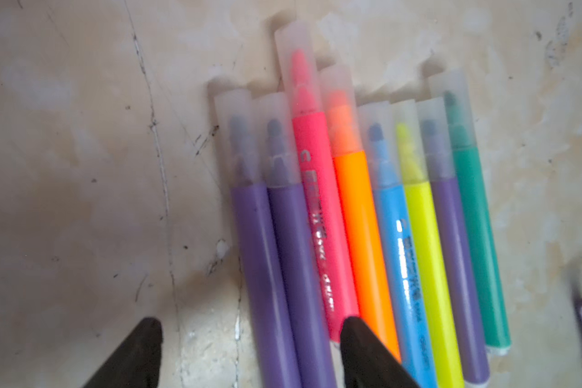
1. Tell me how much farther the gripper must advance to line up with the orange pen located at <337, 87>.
The orange pen located at <337, 87>: 6.9 centimeters.
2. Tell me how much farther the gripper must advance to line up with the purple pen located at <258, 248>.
The purple pen located at <258, 248>: 3.4 centimeters.
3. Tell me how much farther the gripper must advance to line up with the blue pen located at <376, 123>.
The blue pen located at <376, 123>: 6.7 centimeters.
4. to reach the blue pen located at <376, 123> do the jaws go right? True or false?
True.
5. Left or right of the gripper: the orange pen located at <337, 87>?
Hmm, right.
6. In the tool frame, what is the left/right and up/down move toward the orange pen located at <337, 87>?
Move the gripper 3.8 centimeters to the right and 5.5 centimeters up.
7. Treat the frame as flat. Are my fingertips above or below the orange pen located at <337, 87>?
The fingertips appear below the orange pen located at <337, 87> in the frame.
